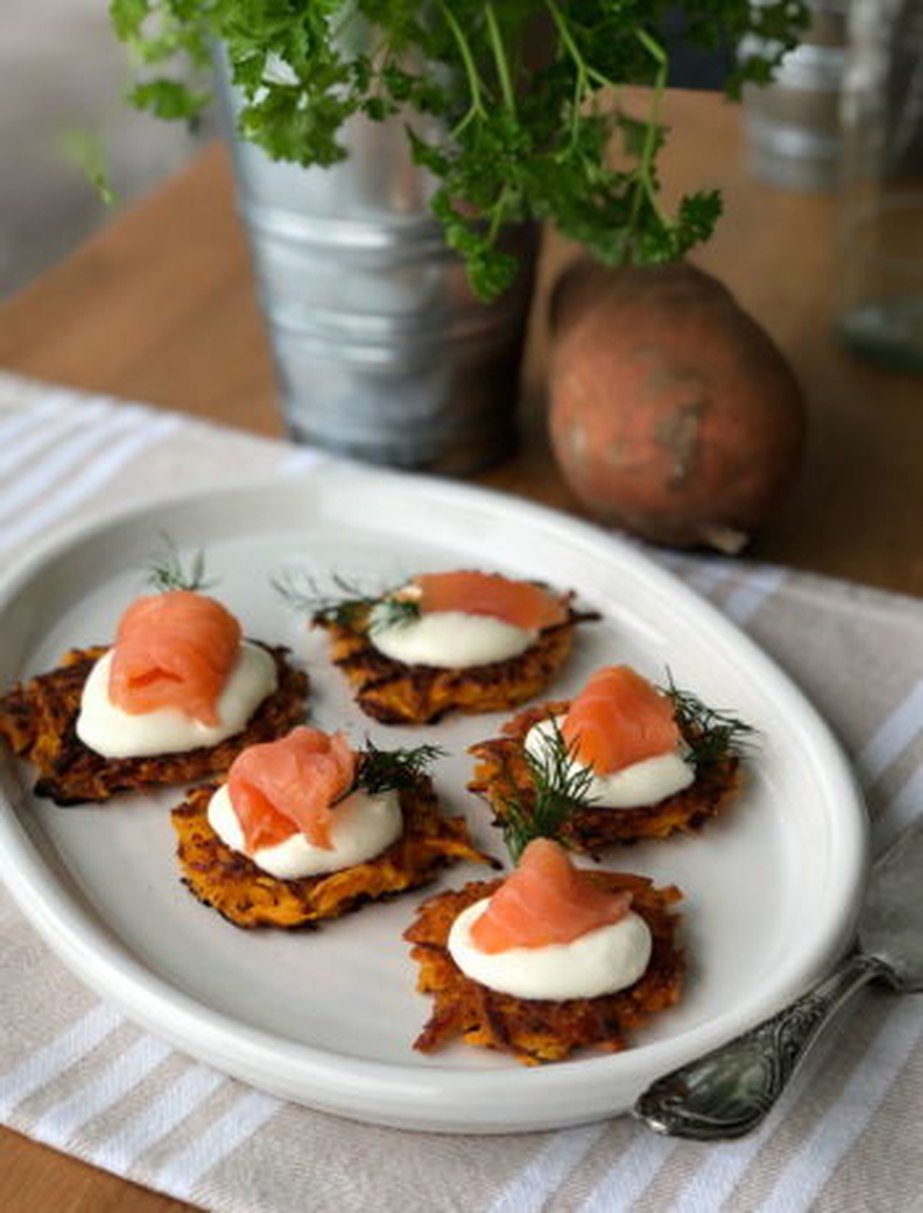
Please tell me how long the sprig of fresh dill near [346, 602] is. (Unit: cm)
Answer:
4.0
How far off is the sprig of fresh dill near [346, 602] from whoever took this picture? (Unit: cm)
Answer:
64.3
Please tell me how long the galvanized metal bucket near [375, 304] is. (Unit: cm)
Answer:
14.5
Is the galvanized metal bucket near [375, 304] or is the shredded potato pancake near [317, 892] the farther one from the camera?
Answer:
galvanized metal bucket
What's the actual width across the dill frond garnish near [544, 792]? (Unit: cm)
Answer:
2.0
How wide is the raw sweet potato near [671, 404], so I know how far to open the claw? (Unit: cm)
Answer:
7.0
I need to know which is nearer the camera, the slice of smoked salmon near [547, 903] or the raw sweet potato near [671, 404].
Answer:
slice of smoked salmon
